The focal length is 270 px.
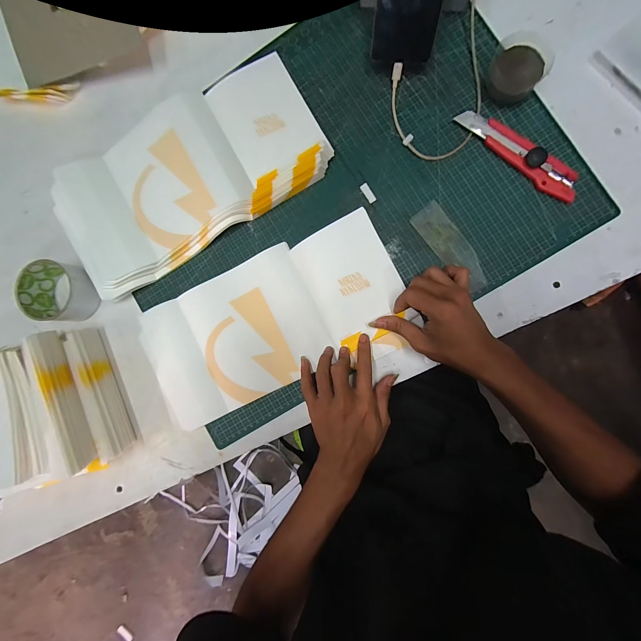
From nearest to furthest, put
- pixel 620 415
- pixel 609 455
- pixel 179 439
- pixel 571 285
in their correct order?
pixel 609 455 < pixel 571 285 < pixel 179 439 < pixel 620 415

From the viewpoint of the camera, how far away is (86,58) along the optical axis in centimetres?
41.5

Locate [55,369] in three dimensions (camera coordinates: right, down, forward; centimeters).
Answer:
(-32.6, 6.0, 33.7)

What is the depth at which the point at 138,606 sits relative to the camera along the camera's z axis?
118.9 centimetres

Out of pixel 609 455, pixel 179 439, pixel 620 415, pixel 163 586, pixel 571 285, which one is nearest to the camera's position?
pixel 609 455

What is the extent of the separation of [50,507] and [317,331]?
48.5 centimetres

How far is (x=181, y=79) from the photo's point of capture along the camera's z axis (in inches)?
15.35

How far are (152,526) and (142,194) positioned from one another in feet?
4.504

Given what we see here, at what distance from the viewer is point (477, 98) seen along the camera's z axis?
352 millimetres

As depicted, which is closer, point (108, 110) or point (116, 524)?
point (108, 110)

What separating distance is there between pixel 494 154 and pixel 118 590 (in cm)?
192.9

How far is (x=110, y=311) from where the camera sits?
0.400m

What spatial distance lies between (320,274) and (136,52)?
1.437ft

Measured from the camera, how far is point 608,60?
0.338 metres

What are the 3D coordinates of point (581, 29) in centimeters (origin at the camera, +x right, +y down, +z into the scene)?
(33.2, -37.1, 34.9)

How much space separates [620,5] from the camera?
0.350m

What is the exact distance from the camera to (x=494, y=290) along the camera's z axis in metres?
0.349

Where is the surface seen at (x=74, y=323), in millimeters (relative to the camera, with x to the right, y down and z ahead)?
(-351, 4, 390)

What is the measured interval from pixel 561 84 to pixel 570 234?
19.9cm

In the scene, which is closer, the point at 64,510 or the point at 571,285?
the point at 571,285

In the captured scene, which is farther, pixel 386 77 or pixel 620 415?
pixel 620 415

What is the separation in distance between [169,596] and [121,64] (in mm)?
1705

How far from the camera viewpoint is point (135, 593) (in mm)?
1184
